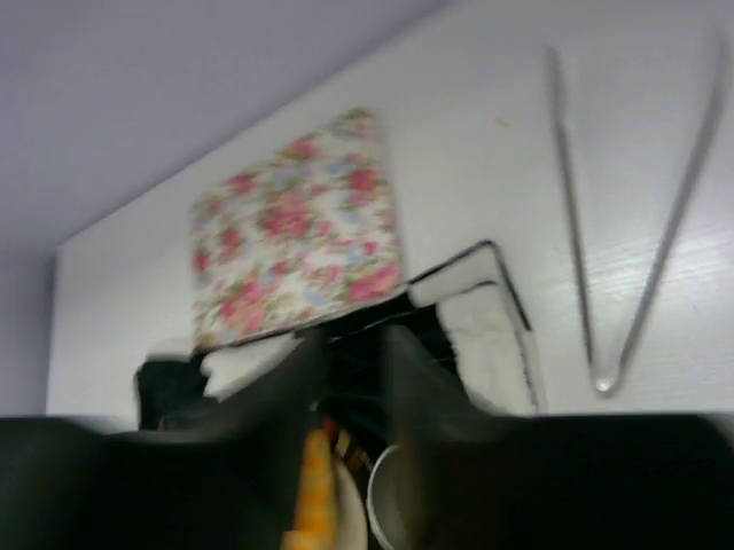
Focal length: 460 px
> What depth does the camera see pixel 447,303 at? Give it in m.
0.383 m
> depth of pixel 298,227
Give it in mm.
509 mm
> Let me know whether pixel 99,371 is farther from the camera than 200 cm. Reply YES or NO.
NO
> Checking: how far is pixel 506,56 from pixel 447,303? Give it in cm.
23.5 cm
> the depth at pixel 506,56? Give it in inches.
16.3 in
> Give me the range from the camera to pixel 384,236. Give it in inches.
17.5 in
